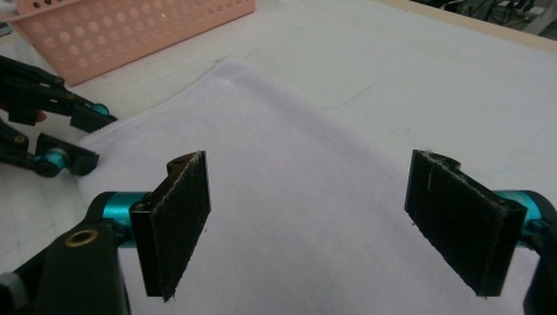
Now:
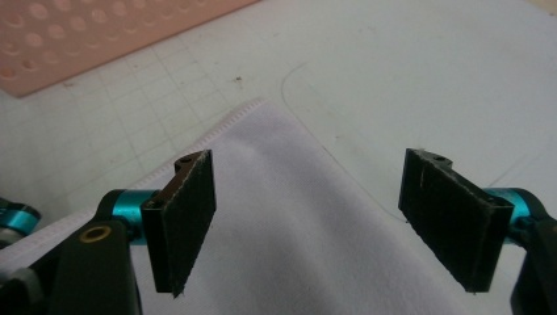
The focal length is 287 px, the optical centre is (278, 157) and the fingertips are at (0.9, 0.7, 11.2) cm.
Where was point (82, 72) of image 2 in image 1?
[114, 69]
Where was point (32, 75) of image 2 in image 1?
[83, 69]
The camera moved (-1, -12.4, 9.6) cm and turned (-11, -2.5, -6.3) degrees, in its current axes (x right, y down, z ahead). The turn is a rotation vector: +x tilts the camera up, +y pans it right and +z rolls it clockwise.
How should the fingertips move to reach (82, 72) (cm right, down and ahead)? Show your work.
Match in image 1: (114, 69)
Lens distortion: small
With the camera's turn undone = (114, 69) rotated by (11, 2.5, 6.3) degrees = (131, -11)
Shift in y = -11 − 72 = -83 px
Pixels from centre = -11 − 157 = -168 px
Depth = (focal length × move down − pixels from centre × move ahead) / shift = (287 × (-12.4) − (-168) × 9.6) / (-83) = (-3558.8 − (-1612.8)) / (-83) = -1946 / (-83) = 23.4 cm
Right of the camera ≈ -16.2 cm
Down from the camera ≈ -7.0 cm
From the fingertips = (right, down, depth) − fingertips = (-16.2, -7.0, 23.4) − (0.9, 0.7, 11.2) = (-17.1, -7.7, 12.2) cm
Is that point where the fingertips would close? no
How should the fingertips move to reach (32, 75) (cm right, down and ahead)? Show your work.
Match in image 1: (83, 69)
Lens distortion: small
With the camera's turn undone = (83, 69) rotated by (11, 2.5, 6.3) degrees = (99, -15)
Shift in y = -15 − 75 = -90 px
Pixels from centre = -15 − 157 = -172 px
Depth = (focal length × move down − pixels from centre × move ahead) / shift = (287 × (-12.4) − (-172) × 9.6) / (-90) = (-3558.8 − (-1651.2)) / (-90) = -1907.6 / (-90) = 21.2 cm
Right of the camera ≈ -18.4 cm
Down from the camera ≈ -6.1 cm
From the fingertips = (right, down, depth) − fingertips = (-18.4, -6.1, 21.2) − (0.9, 0.7, 11.2) = (-19.3, -6.8, 10.0) cm
Is that point where the fingertips would close? no
